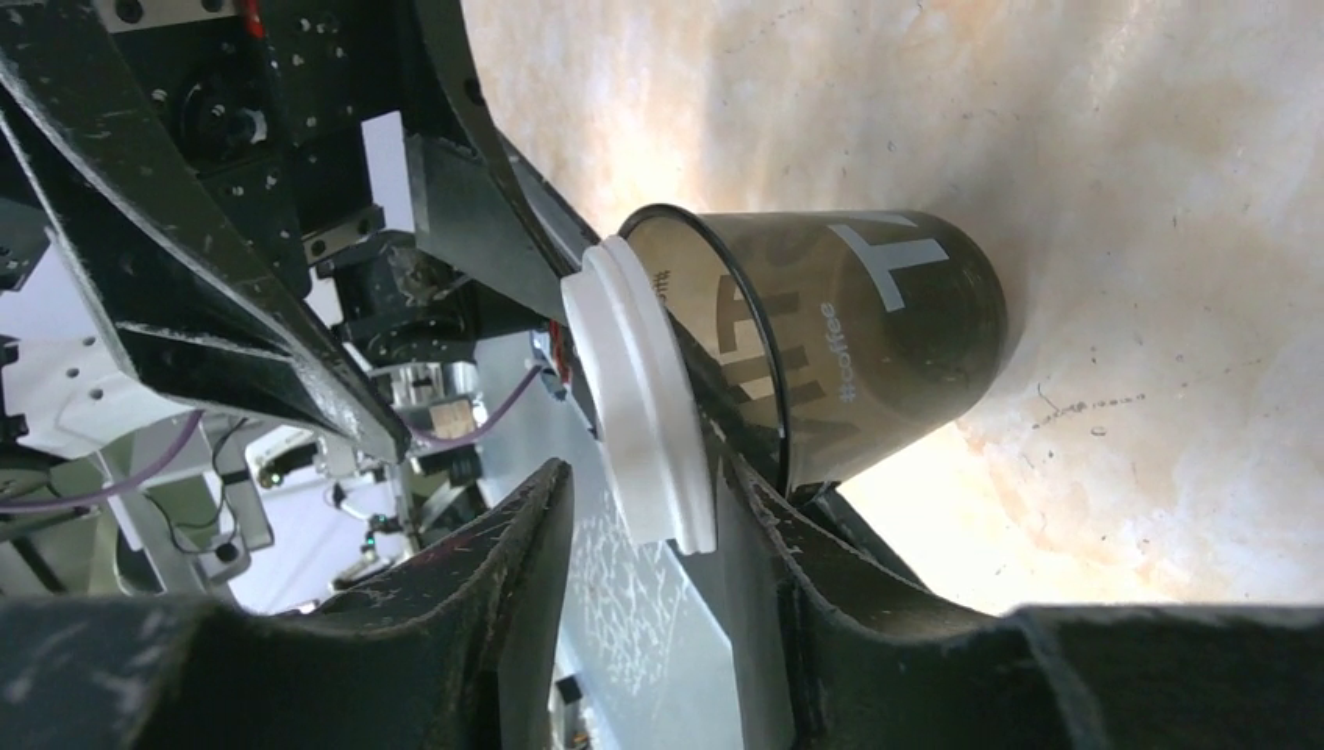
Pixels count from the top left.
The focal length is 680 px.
Query: What is the maximum extent of the white sip lid? A rough figure will do.
Result: At its longest, the white sip lid measures roughly 69 mm.
